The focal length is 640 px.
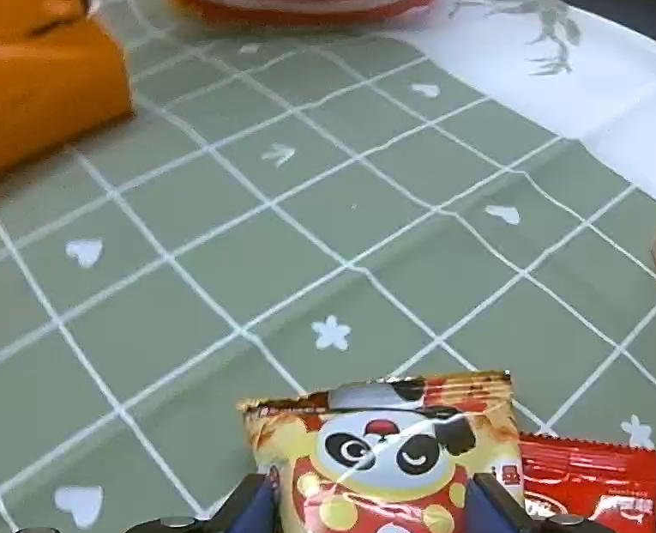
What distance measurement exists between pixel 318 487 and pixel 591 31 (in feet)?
1.265

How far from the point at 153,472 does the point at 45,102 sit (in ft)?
0.599

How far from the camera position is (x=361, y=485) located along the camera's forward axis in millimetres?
139

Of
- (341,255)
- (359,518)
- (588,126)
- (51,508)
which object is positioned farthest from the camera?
(588,126)

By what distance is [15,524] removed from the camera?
0.542ft

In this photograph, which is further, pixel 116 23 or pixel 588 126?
pixel 116 23

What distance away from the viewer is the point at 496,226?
10.33 inches

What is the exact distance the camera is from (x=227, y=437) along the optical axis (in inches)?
7.49

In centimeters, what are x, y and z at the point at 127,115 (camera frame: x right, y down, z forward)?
(-10.2, -7.8, 31.1)

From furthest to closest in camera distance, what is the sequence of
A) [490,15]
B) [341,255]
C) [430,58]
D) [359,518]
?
[490,15] > [430,58] > [341,255] > [359,518]

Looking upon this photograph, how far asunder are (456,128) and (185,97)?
139mm

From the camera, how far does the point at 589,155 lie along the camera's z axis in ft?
0.992

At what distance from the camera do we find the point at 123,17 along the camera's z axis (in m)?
0.395

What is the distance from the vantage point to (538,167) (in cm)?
29.3

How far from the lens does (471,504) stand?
128mm

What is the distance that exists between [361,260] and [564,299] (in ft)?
0.262

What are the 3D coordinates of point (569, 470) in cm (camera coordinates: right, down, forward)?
(7.3, 6.0, 17.6)

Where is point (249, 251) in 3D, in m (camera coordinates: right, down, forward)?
(-0.030, -0.006, 0.246)

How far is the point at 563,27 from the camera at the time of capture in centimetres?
40.3

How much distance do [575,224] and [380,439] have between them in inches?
6.42

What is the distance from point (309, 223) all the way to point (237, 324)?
0.058 meters

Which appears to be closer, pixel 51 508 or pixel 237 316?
pixel 51 508

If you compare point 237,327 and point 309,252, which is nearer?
point 237,327
